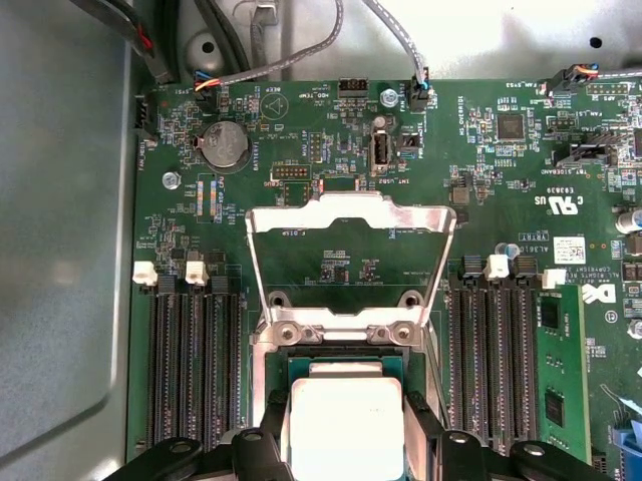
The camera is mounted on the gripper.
[request] Which thirds line would the coin battery at (224, 145) have to cross the centre of the frame to reach: right or left?
[reply] Right.
[request] For the coin battery at (224, 145) to be deleted by the crop, which half of the frame should be trimmed off, left or right?
[reply] Left.
